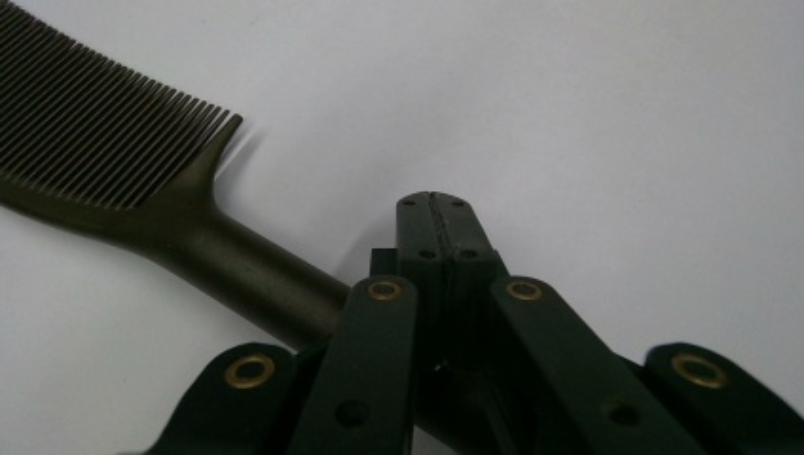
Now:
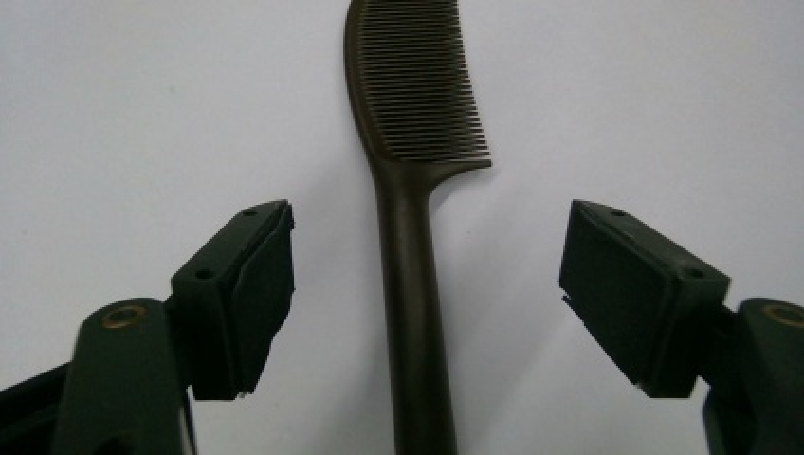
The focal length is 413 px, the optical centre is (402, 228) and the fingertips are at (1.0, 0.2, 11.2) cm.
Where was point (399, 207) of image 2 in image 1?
[194, 242]
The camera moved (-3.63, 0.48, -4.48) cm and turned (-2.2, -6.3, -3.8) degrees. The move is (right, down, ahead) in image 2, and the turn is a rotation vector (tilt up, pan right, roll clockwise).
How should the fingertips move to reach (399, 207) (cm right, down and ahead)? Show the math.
In image 1: (194, 242)
Lens distortion: small
With the camera's turn undone = (194, 242) rotated by (2.2, 6.3, 3.8) degrees = (248, 214)
Shift in x = 248 - 399 = -151 px
Pixels from centre = 248 - 402 = -154 px
Depth = (focal length · move right - pixels from centre · move ahead) / shift = (413 · (-3.63) - (-154) · (-4.48)) / (-151) = (-1499.19 - 689.92) / (-151) = -2189.11 / (-151) = 14.5 cm
Right of the camera = (x - centre x) · depth / focal length = (399 - 402) · 14.5 / 413 = -0.1 cm
Down from the camera = (y - centre y) · depth / focal length = (207 - 228) · 14.5 / 413 = -0.7 cm
From the fingertips = (right, down, depth) - fingertips = (-0.1, -0.7, 14.5) - (1.0, 0.2, 11.2) = (-1.1, -0.9, 3.3) cm
Is that point where the fingertips would close? no
